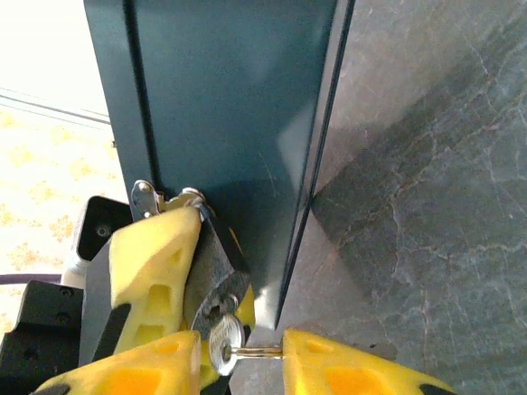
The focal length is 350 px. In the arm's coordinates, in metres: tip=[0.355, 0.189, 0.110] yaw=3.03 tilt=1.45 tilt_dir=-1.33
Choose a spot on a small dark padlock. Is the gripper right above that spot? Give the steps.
Small dark padlock: pixel (215, 272)
Where the gripper would land: (511, 383)
Offset right in the image ~ -0.005 m
Offset up in the image ~ 0.025 m
Image right, in the arm's axes = (cos(yaw), sin(yaw)) = (cos(3.03), sin(3.03)) = (-0.994, 0.111)
Image up, in the arm's axes = (-sin(yaw), cos(yaw)) = (-0.111, -0.994)
Move = offset right * image right + offset up * image up = -0.005 * (-0.994, 0.111) + 0.025 * (-0.111, -0.994) = (0.002, -0.025) m
Target = tip + move = (0.355, 0.189) + (0.002, -0.025) = (0.357, 0.164) m
Length of the move = sqrt(0.002**2 + (-0.025)**2) = 0.025 m
Lined up (within 0.02 m)? 0.025 >= 0.02, so no
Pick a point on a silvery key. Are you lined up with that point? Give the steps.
Silvery key: pixel (227, 343)
Where the gripper would land: (511, 383)
Offset right in the image ~ -0.014 m
Offset up in the image ~ 0.007 m
Image right, in the arm's axes = (cos(yaw), sin(yaw)) = (cos(3.03), sin(3.03)) = (-0.994, 0.111)
Image up, in the arm's axes = (-sin(yaw), cos(yaw)) = (-0.111, -0.994)
Move = offset right * image right + offset up * image up = -0.014 * (-0.994, 0.111) + 0.007 * (-0.111, -0.994) = (0.013, -0.009) m
Target = tip + move = (0.355, 0.189) + (0.013, -0.009) = (0.368, 0.180) m
Length of the move = sqrt(0.013**2 + (-0.009)**2) = 0.016 m
Lined up (within 0.02 m)? 0.016 < 0.02, so yes
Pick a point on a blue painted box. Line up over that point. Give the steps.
Blue painted box: pixel (221, 108)
Where the gripper would land: (511, 383)
Offset right in the image ~ 0.031 m, ignoring height (the point only appears left of the landing spot because of the viewpoint)
Offset up in the image ~ 0.059 m
Image right, in the arm's axes = (cos(yaw), sin(yaw)) = (cos(3.03), sin(3.03)) = (-0.994, 0.111)
Image up, in the arm's axes = (-sin(yaw), cos(yaw)) = (-0.111, -0.994)
Move = offset right * image right + offset up * image up = 0.031 * (-0.994, 0.111) + 0.059 * (-0.111, -0.994) = (-0.037, -0.055) m
Target = tip + move = (0.355, 0.189) + (-0.037, -0.055) = (0.318, 0.134) m
Length of the move = sqrt((-0.037)**2 + (-0.055)**2) = 0.066 m
Lined up before moving (within 0.02 m)? 0.066 >= 0.02, so no
